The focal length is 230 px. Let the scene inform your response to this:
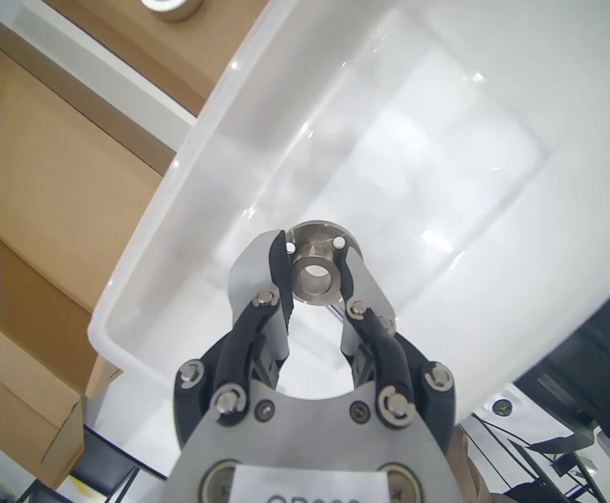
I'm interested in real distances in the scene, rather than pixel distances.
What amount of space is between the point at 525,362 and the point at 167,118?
392 millimetres

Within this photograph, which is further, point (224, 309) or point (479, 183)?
point (224, 309)

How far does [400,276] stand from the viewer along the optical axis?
7.83 inches

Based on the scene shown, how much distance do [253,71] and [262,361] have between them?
11.1 centimetres

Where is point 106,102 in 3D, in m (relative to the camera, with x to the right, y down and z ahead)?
(-0.154, -0.121, 0.170)

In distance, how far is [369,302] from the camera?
0.320 ft

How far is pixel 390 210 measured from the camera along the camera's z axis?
0.600ft

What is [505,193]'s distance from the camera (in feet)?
0.560

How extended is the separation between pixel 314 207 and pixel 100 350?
0.167 metres

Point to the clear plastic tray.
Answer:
[156,199]

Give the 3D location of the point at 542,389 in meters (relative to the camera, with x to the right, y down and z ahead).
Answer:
(0.601, 0.337, 0.506)

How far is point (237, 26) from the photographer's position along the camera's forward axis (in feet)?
0.505

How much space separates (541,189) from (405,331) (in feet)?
0.532

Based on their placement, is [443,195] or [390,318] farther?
[443,195]

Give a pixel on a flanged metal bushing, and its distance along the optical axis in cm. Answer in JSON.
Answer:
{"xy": [312, 279], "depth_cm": 13.4}

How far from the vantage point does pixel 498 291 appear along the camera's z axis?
19.5 cm

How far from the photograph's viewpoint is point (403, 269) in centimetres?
19.7

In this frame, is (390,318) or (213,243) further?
(213,243)

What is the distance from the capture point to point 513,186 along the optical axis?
16.9 cm
